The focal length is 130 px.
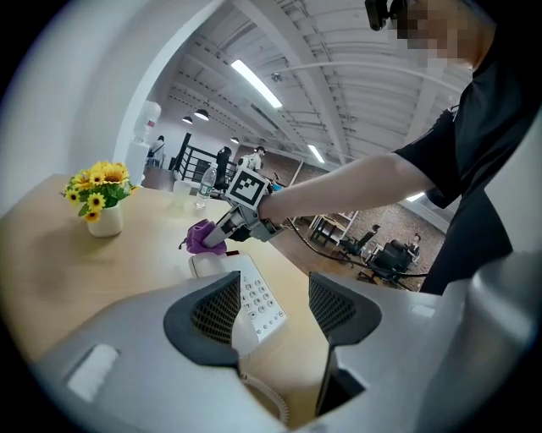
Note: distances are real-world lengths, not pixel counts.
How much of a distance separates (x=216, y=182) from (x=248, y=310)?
8.308 feet

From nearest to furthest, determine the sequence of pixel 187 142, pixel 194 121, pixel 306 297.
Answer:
pixel 306 297 < pixel 187 142 < pixel 194 121

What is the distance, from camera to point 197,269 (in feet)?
0.699

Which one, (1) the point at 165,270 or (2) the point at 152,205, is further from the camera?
(2) the point at 152,205

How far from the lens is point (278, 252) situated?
1.841ft

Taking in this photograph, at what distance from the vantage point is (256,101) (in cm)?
280.5

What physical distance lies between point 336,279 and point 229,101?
5146 mm

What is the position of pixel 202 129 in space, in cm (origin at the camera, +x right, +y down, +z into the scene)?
(-295.6, -360.8, 447.4)

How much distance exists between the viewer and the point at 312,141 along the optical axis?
406.0 cm

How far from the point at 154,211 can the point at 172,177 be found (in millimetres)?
4070

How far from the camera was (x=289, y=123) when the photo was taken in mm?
3541

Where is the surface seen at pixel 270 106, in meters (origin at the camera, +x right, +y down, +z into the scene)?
(-0.045, -2.934, 2.852)

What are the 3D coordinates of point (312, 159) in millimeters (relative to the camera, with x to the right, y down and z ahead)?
(1688, -2284, 4942)

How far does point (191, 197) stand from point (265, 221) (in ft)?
1.931

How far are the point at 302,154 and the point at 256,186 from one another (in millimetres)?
5559

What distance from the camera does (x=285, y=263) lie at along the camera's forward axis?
19.98 inches

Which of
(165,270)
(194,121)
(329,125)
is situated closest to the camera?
(165,270)

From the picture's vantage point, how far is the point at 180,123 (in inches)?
151.47

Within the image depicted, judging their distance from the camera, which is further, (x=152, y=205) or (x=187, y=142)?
(x=187, y=142)

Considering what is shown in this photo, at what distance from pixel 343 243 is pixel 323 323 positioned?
389.5 cm

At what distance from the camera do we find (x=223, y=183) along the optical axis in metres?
2.418

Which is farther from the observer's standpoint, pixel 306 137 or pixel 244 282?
pixel 306 137

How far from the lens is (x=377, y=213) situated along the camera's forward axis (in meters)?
3.775
